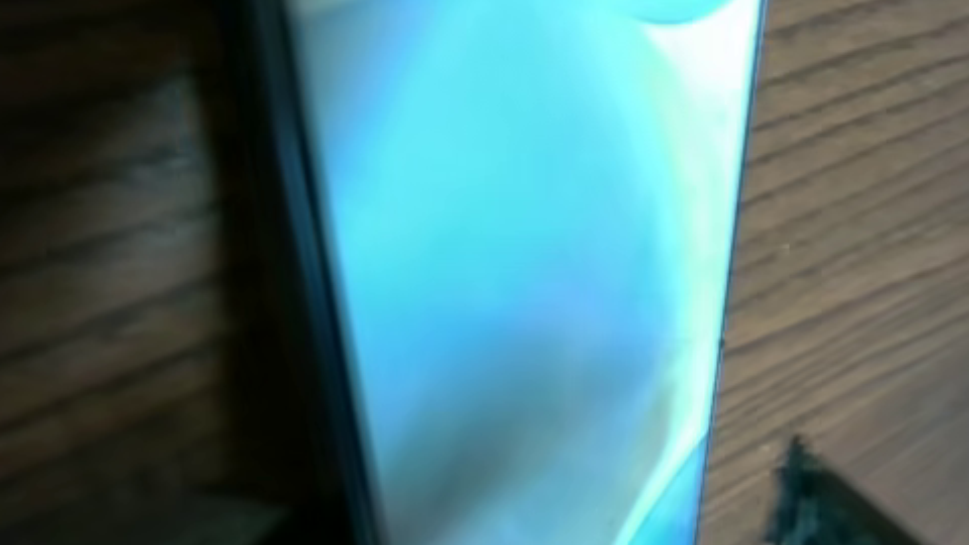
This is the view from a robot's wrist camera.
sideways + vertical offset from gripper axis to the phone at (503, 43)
Move the gripper 0.2 in left and 2.4 in up.
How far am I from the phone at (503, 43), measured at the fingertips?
2.4 in away.
